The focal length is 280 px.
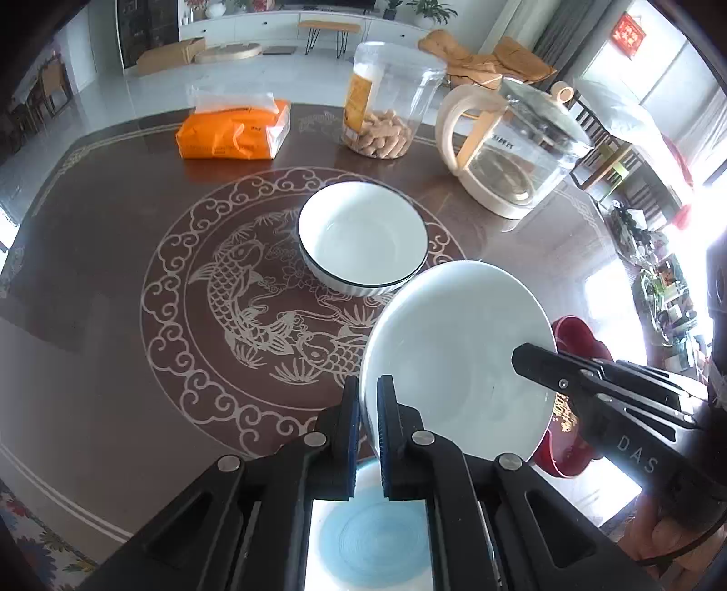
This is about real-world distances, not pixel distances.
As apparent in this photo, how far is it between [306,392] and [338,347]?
0.050 m

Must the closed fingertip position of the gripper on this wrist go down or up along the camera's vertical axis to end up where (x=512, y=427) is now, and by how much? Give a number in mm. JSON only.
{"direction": "down", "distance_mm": 30}

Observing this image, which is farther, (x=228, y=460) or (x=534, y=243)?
(x=534, y=243)

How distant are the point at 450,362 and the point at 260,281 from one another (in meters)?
0.188

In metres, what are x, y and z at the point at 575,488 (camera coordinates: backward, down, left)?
(-0.239, 0.234, -0.277)

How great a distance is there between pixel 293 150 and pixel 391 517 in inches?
17.10

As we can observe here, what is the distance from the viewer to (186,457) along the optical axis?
18.1 cm

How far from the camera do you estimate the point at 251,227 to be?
271 mm

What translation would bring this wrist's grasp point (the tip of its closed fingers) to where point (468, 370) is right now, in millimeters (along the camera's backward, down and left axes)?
(-25, -1, -60)

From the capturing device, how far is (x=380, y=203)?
0.254 metres

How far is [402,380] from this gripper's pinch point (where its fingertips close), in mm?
27

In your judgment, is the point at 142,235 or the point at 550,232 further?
the point at 550,232

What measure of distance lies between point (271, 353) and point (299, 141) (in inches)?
11.65

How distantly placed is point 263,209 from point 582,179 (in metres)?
2.292

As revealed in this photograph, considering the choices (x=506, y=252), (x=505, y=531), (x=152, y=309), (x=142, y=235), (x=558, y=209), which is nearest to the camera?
(x=505, y=531)

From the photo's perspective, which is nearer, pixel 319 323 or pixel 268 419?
pixel 268 419

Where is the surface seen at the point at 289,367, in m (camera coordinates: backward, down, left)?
(-0.231, 0.047, 0.067)

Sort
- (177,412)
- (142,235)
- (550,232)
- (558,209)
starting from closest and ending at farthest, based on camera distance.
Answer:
(177,412)
(142,235)
(550,232)
(558,209)

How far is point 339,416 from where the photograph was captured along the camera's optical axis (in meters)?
0.090

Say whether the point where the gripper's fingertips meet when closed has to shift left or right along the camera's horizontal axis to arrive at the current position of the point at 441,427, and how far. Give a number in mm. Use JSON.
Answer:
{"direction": "right", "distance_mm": 43}

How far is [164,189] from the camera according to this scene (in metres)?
0.264

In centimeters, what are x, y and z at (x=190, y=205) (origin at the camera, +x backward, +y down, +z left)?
(-26.4, -12.7, 20.9)

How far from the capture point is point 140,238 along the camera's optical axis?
23.6 centimetres

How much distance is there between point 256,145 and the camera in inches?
11.23

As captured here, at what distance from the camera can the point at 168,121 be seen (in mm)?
310

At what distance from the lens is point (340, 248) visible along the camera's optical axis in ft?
0.858

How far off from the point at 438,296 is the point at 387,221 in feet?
0.475
